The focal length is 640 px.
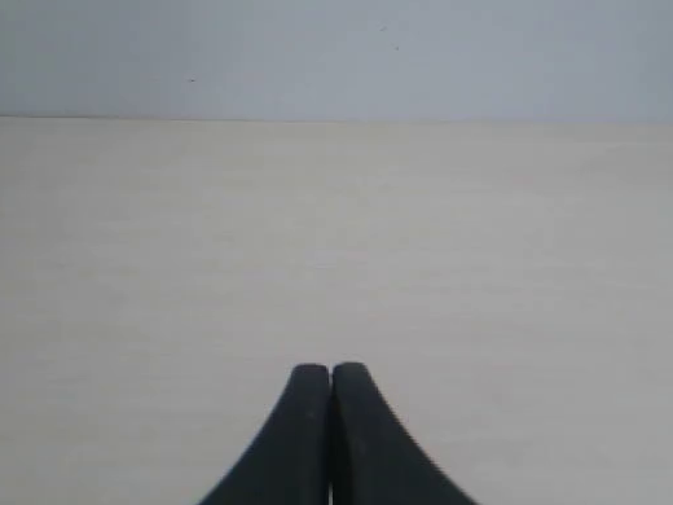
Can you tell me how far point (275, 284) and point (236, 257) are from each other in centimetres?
4.3

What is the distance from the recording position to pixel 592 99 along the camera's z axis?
65.6cm

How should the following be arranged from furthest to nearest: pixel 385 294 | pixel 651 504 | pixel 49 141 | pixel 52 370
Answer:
pixel 49 141 > pixel 385 294 > pixel 52 370 > pixel 651 504

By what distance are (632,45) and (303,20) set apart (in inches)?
12.52

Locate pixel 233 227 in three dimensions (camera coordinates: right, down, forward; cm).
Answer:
(-8.0, -2.0, 49.2)

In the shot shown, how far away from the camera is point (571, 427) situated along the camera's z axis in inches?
13.60

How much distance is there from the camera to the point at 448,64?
626 millimetres

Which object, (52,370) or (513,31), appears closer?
(52,370)

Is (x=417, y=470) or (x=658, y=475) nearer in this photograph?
(x=417, y=470)

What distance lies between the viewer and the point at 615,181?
0.574 metres

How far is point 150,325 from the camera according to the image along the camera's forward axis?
1.304ft

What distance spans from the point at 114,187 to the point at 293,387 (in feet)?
1.543

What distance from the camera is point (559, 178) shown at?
0.575m

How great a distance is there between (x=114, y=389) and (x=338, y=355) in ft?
0.420

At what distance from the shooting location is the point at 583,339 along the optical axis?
0.402 m

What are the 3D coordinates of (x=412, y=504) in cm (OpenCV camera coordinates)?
(0.9, 2.9, 7.4)

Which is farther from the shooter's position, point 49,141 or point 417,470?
point 49,141

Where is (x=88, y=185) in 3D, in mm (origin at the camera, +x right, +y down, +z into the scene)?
(-208, -56, 533)

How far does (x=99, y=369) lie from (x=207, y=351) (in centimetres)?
6.1

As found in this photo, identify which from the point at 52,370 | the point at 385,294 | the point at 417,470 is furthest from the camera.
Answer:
the point at 385,294

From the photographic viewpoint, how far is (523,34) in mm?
610

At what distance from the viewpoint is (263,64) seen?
61.9 centimetres

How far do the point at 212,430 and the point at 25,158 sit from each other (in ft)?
1.184
